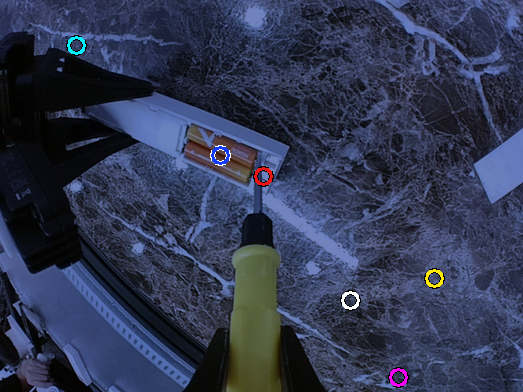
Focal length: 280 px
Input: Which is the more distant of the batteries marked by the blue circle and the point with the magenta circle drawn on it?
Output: The point with the magenta circle drawn on it is more distant.
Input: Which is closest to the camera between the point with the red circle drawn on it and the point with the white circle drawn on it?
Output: The point with the red circle drawn on it, by the look of it.
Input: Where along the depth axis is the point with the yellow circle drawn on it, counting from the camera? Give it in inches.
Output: Looks like 6.3 in.
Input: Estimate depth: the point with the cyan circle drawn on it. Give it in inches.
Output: 8.5 in or so.
